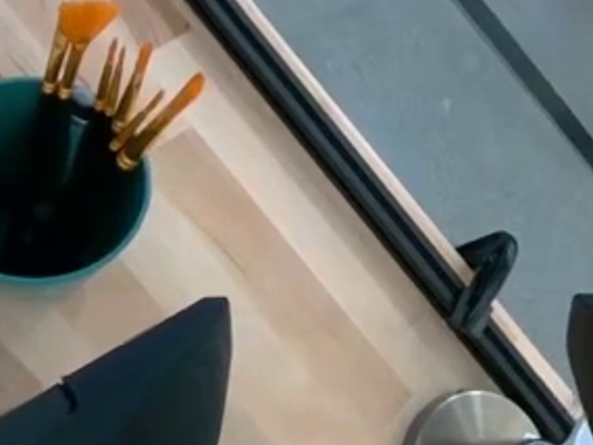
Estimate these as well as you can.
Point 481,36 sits 6 feet from the camera.
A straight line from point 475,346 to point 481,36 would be 5 feet long.
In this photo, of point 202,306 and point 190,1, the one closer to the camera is point 202,306.
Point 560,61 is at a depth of 6 feet.
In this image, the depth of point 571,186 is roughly 5 feet.
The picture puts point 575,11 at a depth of 6 feet.
